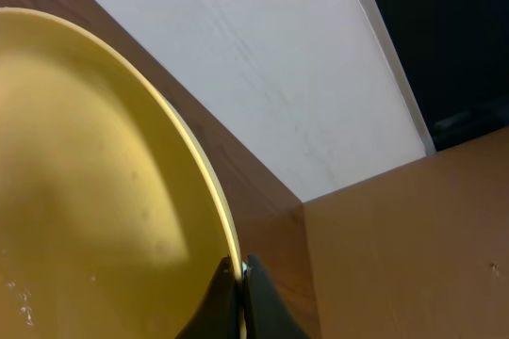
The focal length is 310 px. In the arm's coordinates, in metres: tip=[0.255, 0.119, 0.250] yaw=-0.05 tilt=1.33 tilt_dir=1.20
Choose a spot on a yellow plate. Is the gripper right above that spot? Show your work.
Yellow plate: at (85, 238)
Where the gripper would land: (78, 327)
Offset right in the picture ~ -0.021 m, after correcting for the viewing angle (in raw pixels, the point is right of the landing spot)
Offset up in the picture ~ 0.026 m
Picture right, in the arm's axes = (cos(yaw), sin(yaw)) = (cos(-0.05), sin(-0.05)) = (0.999, -0.050)
Picture up, in the arm's axes = (-sin(yaw), cos(yaw)) = (0.050, 0.999)
Move = offset right * picture right + offset up * picture up = -0.021 * (0.999, -0.050) + 0.026 * (0.050, 0.999) = (-0.020, 0.027) m
New position = tip + move = (0.255, 0.119) + (-0.020, 0.027) = (0.235, 0.146) m
Length of the move = sqrt((-0.020)**2 + 0.027**2) = 0.034 m
Lined up (within 0.02 m)? 0.034 >= 0.02, so no
